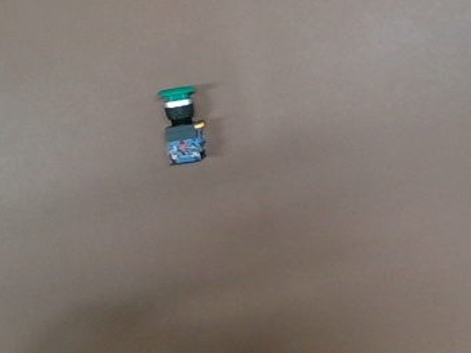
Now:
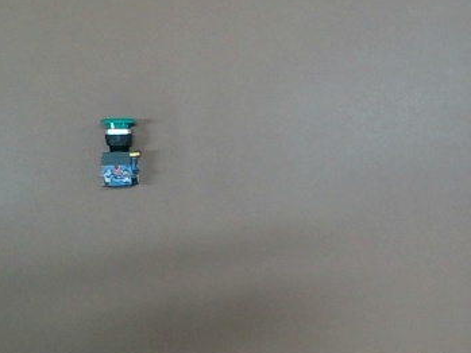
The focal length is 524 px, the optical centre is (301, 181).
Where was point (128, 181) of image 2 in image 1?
[197, 155]
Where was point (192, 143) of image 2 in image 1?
[259, 105]
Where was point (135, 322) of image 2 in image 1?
[223, 299]
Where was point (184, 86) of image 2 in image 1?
[242, 43]
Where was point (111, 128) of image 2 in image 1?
[170, 101]
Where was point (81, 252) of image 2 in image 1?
[157, 234]
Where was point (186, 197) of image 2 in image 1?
[260, 165]
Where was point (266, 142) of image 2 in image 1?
[341, 94]
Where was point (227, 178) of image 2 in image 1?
[302, 139]
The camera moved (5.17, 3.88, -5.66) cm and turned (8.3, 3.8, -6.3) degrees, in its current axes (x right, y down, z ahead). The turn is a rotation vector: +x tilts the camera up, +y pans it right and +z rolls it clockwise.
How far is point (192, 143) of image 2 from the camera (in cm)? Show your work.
In image 1: (259, 105)
Lens distortion: small
With the camera's turn undone = (259, 105) rotated by (-8.3, -3.8, 6.3) degrees = (229, 175)
Shift in x = 229 - 192 = 37 px
Pixels from centre = 229 - 301 = -72 px
Depth = (focal length · move right - pixels from centre · move ahead) / shift = (524 · 5.17 - (-72) · (-5.66)) / 37 = (2709.08 - 407.52) / 37 = 2301.56 / 37 = 62.2 cm
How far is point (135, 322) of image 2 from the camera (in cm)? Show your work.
In image 1: (223, 299)
Lens distortion: small
With the camera's turn undone = (223, 299) rotated by (-8.3, -3.8, 6.3) degrees = (165, 372)
Shift in y = 372 - 322 = 50 px
Pixels from centre = 372 - 181 = 191 px
Depth = (focal length · move down - pixels from centre · move ahead) / shift = (524 · 3.88 - 191 · (-5.66)) / 50 = (2033.12 - (-1081.06)) / 50 = 3114.18 / 50 = 62.3 cm
